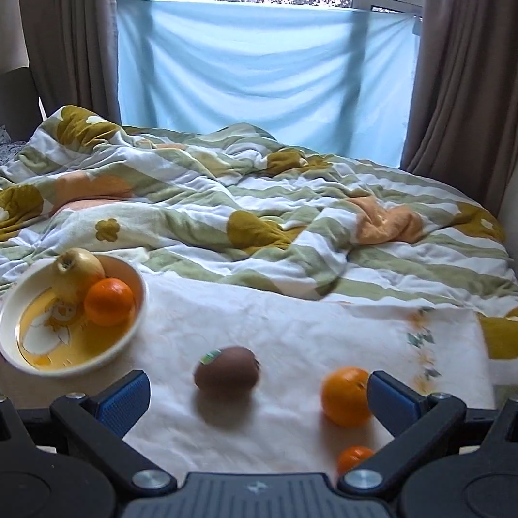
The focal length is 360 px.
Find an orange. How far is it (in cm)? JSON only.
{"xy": [107, 303], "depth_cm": 36.9}
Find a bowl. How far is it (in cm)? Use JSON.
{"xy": [35, 281], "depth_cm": 41.4}
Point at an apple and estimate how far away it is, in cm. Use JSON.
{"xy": [78, 270], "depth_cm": 38.4}
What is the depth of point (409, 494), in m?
0.050
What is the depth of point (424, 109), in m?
1.126
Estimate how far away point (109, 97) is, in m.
1.318
